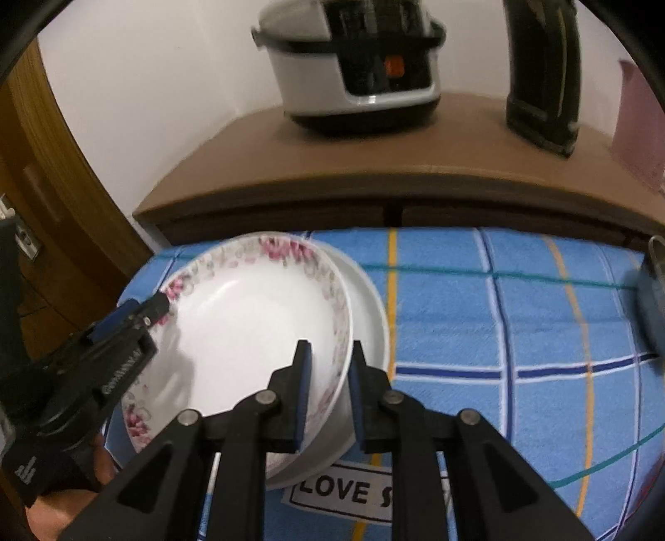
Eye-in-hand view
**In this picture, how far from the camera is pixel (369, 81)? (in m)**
about 0.188 meters

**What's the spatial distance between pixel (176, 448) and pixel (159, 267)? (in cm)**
about 27.3 centimeters

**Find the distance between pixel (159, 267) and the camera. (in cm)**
about 26.1 centimeters

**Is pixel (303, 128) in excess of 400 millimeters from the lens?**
no

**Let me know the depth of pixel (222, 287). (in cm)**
about 19.0 centimeters

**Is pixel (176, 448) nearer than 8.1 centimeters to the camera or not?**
yes

